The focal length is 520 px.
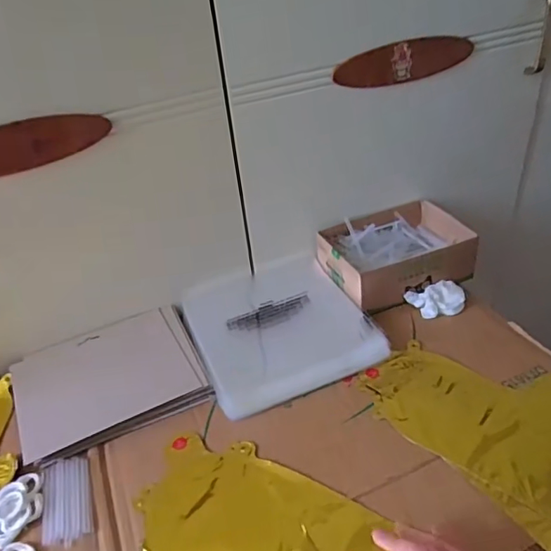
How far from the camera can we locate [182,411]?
0.576 metres

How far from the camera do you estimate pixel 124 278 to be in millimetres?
700

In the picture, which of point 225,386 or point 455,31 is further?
point 455,31

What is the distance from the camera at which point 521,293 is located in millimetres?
1472

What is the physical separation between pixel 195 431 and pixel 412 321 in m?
0.306

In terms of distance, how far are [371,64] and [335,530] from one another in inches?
20.42

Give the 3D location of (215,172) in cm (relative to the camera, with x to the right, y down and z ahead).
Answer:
(-8.5, -14.6, 73.6)

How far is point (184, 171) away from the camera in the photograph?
0.724 metres

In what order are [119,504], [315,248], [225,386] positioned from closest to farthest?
[119,504] → [225,386] → [315,248]

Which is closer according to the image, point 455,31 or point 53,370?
point 53,370

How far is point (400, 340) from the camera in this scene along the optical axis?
0.641 meters

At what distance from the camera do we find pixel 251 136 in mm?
706

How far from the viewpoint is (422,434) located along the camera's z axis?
0.532 metres

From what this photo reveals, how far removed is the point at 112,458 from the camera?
540 mm

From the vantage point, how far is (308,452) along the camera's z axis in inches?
20.90

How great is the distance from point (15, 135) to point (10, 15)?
0.208m

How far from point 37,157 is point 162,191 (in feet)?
0.644

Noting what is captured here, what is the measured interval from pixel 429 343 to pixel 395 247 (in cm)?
17.3

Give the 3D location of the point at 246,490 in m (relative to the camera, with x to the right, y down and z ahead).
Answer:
(-0.028, 0.206, 0.496)

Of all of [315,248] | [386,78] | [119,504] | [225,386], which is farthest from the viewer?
[315,248]

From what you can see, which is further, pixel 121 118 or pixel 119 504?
pixel 121 118

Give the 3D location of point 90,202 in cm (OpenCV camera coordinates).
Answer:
(-24.1, -9.5, 67.4)

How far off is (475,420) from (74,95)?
651 mm
